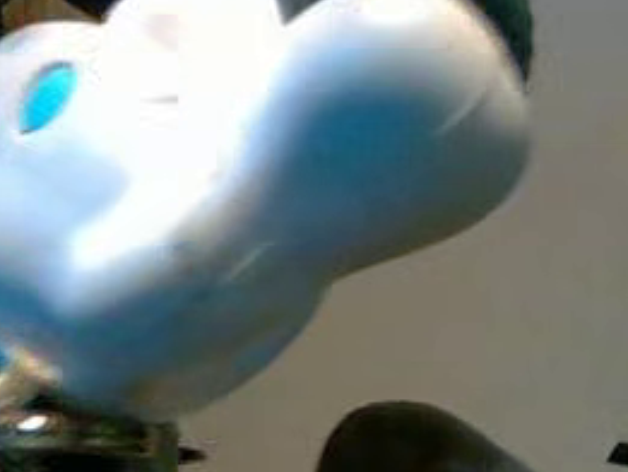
- How far away from the viewer does point (297, 270) sit? Reply in plain English.
- It's 69 millimetres away.
- What's the z-distance of point (232, 364) from the camera? Reply in plain English.
- 73 millimetres.
- How far away from the viewer does point (1, 425) sit? Reply in plain English.
- It's roughly 73 millimetres from the lens.
- Can you estimate how far point (1, 425) is from point (15, 463)? Reply in plain English.
- I get 3 millimetres.
- distance camera point (145, 251)
Reply in plain English.
- It's roughly 64 millimetres from the lens.
